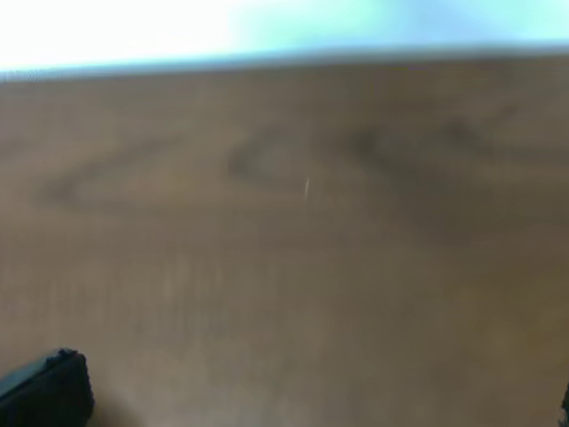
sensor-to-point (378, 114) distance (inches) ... 15
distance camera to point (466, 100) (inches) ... 15
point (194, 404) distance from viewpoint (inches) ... 13
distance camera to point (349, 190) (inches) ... 15
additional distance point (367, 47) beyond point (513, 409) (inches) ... 3
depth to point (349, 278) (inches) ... 14
